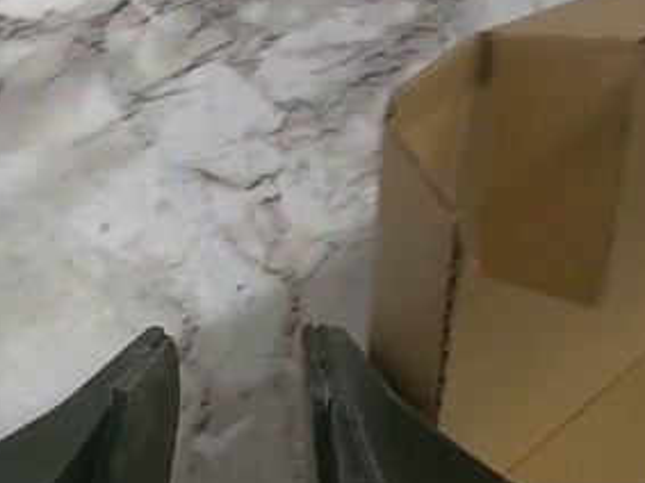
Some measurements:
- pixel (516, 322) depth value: 20.7 cm
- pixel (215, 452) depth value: 23.6 cm
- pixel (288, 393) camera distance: 25.2 cm
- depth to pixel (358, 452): 9.2 cm
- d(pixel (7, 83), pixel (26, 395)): 8.5 cm
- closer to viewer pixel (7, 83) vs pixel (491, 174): pixel (491, 174)
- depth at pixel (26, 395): 21.5 cm
